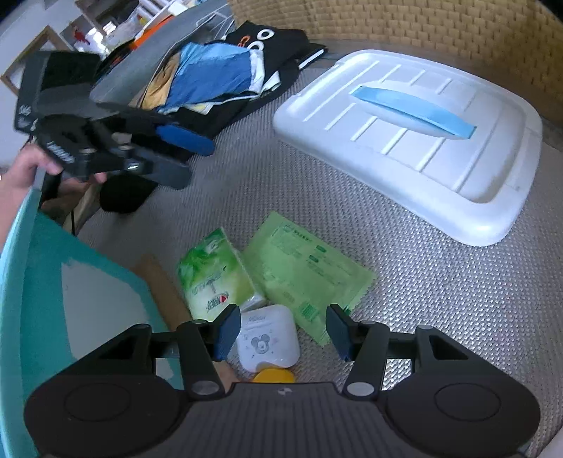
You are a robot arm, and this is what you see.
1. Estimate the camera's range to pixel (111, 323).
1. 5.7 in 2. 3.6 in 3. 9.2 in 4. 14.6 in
1. 5.7 in
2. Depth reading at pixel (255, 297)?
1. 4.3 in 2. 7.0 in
2. 7.0 in
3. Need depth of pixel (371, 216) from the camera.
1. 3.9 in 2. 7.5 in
2. 7.5 in
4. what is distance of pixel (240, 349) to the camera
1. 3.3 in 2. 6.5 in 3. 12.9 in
2. 6.5 in
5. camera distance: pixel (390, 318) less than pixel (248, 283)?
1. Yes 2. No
1. Yes
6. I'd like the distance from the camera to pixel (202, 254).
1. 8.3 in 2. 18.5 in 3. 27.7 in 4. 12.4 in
1. 8.3 in
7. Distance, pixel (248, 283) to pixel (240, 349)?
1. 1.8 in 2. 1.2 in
1. 1.8 in
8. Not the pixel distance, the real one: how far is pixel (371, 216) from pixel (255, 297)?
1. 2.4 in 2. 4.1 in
2. 4.1 in
